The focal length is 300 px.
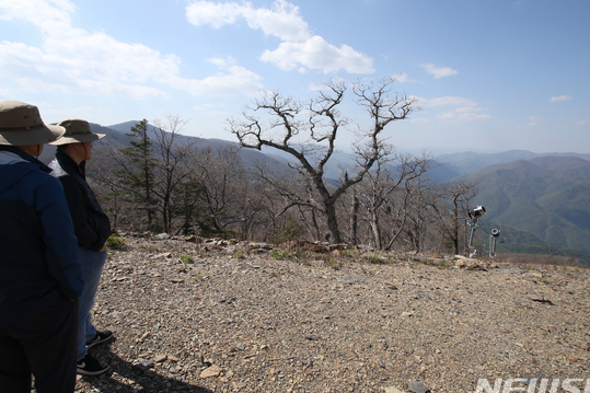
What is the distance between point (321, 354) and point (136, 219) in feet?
66.7

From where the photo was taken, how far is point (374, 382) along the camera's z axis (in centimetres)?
283

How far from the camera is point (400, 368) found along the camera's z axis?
3059 millimetres

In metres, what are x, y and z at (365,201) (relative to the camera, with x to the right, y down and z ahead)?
(4.54, 0.34, 19.60)

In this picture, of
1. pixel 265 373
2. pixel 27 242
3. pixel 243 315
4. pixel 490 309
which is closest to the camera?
pixel 27 242

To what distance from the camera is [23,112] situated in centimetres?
172

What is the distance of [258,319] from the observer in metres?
3.81

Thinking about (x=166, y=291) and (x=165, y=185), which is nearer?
(x=166, y=291)

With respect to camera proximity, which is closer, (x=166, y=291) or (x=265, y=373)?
(x=265, y=373)

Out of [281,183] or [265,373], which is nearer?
[265,373]

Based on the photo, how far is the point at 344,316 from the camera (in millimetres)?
4069

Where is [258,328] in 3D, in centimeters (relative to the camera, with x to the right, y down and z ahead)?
(-43, 156, 358)

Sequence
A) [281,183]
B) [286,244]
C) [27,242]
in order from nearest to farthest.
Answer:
[27,242] < [286,244] < [281,183]

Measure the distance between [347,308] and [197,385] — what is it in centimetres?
232

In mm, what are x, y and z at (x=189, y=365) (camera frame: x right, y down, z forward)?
(-1001, 1602, 2886)

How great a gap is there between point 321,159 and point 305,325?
33.6 ft

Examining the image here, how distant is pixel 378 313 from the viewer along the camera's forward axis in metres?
4.24

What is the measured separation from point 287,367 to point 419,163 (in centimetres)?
1661

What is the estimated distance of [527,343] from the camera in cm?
373

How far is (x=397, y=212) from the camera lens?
20560 mm

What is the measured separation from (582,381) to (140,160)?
2136 cm

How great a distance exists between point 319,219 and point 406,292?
17700 mm

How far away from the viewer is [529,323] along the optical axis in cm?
431
